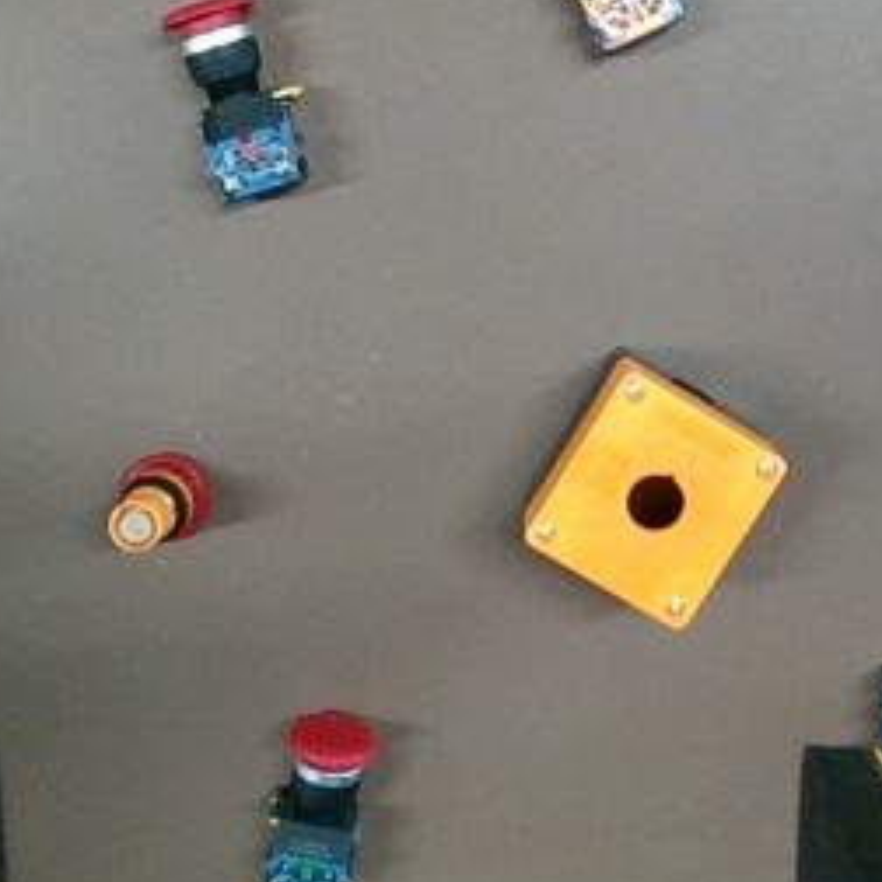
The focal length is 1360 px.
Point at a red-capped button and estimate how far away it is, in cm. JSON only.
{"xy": [337, 743], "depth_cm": 56.6}
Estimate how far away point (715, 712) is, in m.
0.588
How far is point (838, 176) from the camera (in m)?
0.554
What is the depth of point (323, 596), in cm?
58.2
